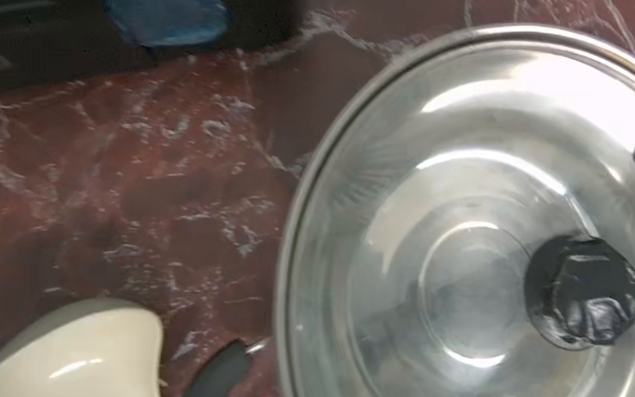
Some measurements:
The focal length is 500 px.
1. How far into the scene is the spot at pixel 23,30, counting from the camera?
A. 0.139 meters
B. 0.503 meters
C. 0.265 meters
C
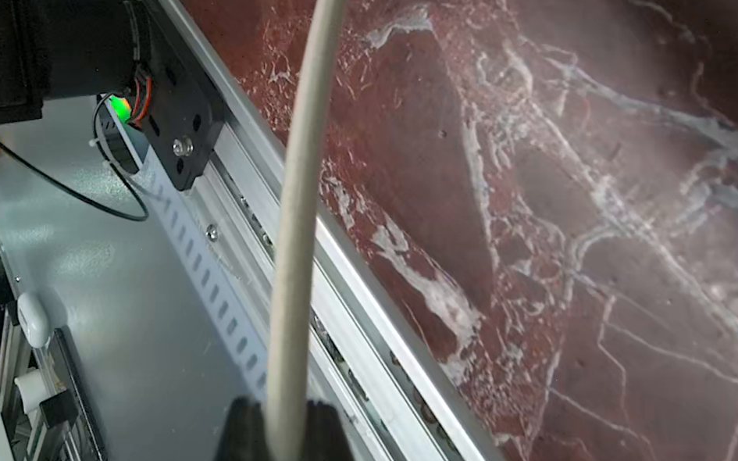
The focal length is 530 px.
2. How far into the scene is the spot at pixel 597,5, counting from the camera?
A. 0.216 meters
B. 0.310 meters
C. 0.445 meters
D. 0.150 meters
D
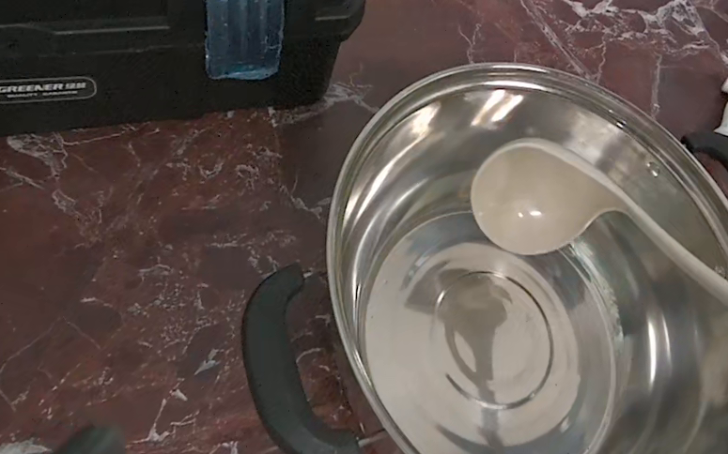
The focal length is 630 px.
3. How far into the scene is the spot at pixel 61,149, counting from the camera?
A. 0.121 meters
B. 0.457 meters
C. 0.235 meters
B
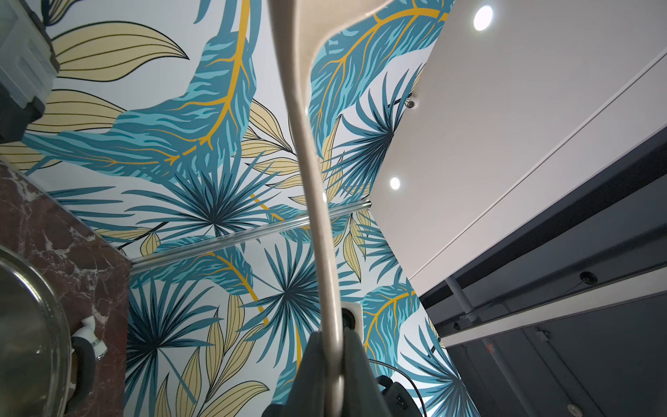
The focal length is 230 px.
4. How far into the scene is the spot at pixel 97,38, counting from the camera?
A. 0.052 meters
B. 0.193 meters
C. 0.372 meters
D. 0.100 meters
C
